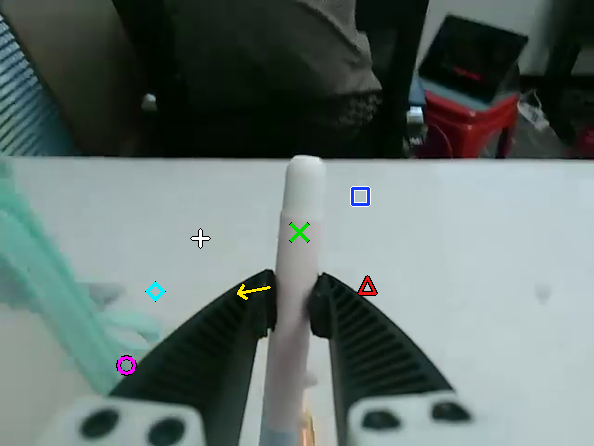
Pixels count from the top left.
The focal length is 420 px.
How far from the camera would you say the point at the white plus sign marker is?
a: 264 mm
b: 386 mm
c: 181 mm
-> b
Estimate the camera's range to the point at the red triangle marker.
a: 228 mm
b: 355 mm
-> b
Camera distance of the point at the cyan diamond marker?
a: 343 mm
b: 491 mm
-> a
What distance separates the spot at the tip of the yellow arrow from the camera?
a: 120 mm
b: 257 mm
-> a
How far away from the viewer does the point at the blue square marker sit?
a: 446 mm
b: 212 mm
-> a
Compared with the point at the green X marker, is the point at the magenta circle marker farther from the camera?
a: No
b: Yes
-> b
